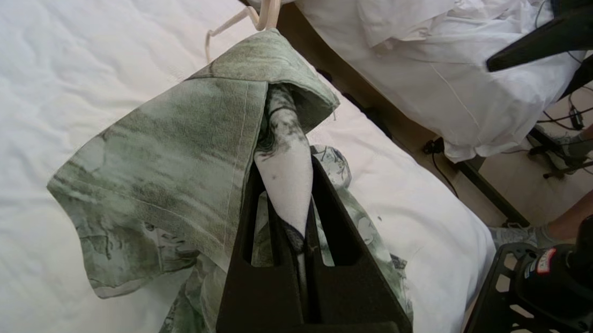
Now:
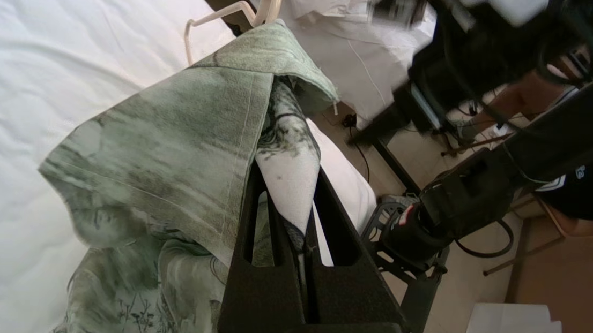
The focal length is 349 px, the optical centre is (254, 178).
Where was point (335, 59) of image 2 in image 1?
[416, 84]
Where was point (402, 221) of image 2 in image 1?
[542, 268]
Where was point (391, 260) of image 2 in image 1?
[530, 316]
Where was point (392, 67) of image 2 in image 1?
[486, 86]
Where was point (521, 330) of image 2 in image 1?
out of view
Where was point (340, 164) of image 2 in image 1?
[448, 201]
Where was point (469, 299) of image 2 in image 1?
out of view
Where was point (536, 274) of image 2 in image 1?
out of view
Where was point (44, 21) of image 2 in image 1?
[140, 78]
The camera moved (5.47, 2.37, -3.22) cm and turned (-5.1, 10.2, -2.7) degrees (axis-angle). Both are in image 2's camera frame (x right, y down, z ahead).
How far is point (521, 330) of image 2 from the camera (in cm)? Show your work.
Same point in image 1: out of view, so can't triangulate
Estimated depth ≈ 137.4 cm
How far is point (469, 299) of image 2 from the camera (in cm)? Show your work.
Same point in image 1: out of view, so can't triangulate
Estimated depth ≈ 160.8 cm
